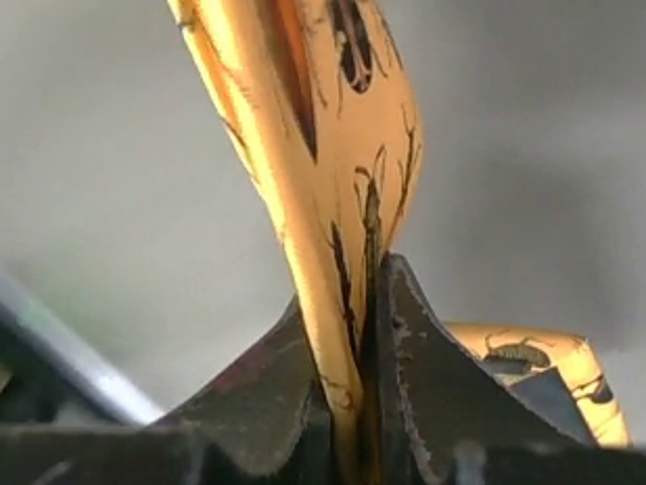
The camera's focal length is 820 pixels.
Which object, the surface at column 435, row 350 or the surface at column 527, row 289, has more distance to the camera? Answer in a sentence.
The surface at column 527, row 289 is the more distant one.

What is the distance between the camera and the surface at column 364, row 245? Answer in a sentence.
The surface at column 364, row 245 sits about 11.0 cm away.

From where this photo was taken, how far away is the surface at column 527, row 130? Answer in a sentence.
Its depth is about 16.6 cm.

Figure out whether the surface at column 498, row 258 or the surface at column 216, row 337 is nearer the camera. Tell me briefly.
Looks like the surface at column 498, row 258.

